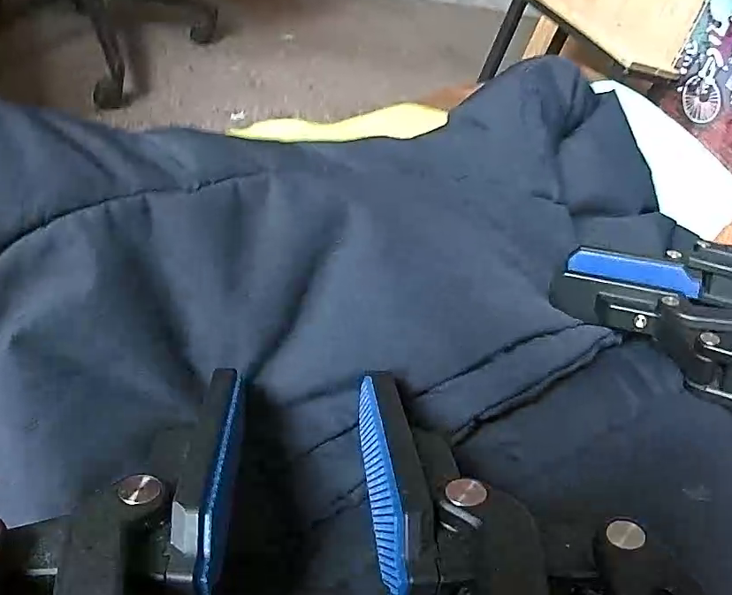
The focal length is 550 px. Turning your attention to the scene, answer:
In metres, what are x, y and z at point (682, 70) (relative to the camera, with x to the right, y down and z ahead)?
(0.696, -0.460, 0.938)

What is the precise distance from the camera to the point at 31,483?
94mm

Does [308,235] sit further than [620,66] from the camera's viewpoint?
No

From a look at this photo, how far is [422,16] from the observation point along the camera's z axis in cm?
171.7

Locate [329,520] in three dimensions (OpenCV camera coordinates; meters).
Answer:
(-0.007, 0.048, 0.109)

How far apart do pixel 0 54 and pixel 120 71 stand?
35.4 centimetres

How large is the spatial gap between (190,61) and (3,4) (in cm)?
56.7

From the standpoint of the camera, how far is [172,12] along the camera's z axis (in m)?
1.240

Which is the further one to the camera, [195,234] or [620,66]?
[620,66]

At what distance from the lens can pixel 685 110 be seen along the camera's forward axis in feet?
3.127

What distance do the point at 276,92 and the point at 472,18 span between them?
1.124 metres

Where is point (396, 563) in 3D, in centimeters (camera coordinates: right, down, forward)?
(0.5, 3.9, 7.3)

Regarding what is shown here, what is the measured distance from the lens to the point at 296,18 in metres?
1.424

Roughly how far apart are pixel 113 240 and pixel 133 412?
47 millimetres

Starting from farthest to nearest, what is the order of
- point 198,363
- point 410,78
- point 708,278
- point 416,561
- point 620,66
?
point 410,78 → point 620,66 → point 708,278 → point 198,363 → point 416,561

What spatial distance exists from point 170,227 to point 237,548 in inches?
3.36

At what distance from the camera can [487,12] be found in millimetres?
1959

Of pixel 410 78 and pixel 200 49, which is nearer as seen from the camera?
pixel 200 49

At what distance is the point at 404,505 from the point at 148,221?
0.336ft

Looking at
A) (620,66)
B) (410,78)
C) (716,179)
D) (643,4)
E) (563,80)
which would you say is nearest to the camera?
(563,80)

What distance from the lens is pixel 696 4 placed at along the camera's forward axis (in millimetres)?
897

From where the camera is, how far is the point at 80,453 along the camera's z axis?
100 millimetres

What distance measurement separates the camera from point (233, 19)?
1311 millimetres
